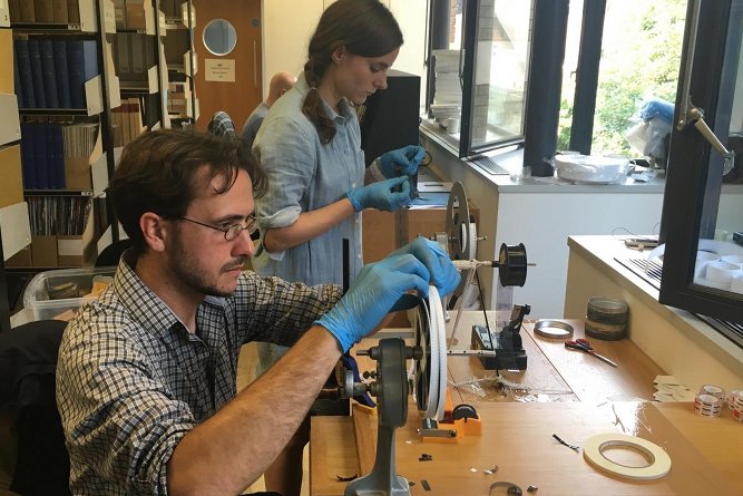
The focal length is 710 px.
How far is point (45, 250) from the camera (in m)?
3.213
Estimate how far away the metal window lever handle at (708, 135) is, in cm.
159.2
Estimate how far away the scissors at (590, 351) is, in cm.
183.4
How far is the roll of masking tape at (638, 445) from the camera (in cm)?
125.2
